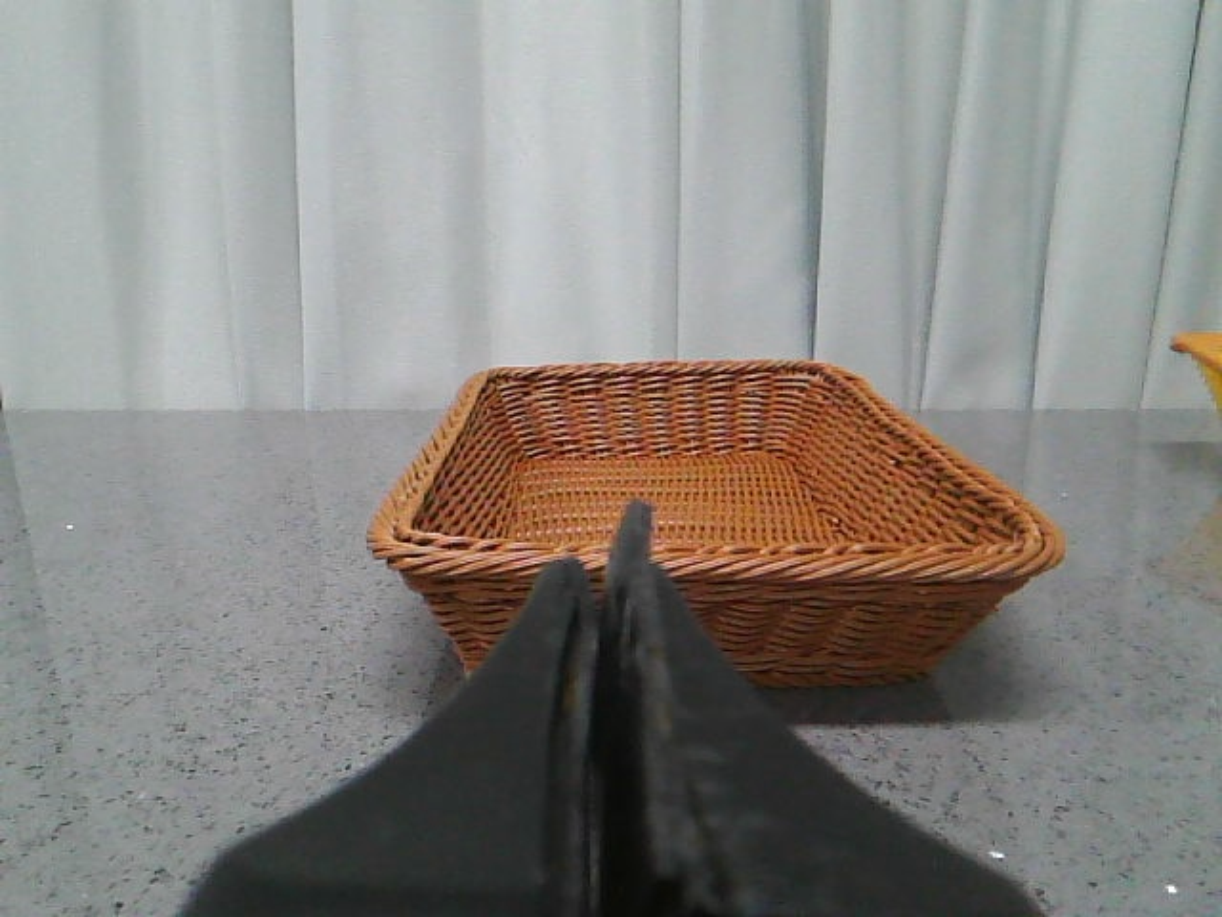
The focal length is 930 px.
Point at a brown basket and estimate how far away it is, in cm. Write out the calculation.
Position in the image: (764, 574)
Endpoints: (380, 503), (1063, 537)
Span in pixels = sqrt((1063 - 380)**2 + (537 - 503)**2) = 684 px
Real span ~ 24.2 cm
Depth = focal length * real span / span in pixels = 930 * 24.2 / 684 = 32.9 cm
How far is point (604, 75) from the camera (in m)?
0.73
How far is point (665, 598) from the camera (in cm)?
10.7
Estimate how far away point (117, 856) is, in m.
0.26
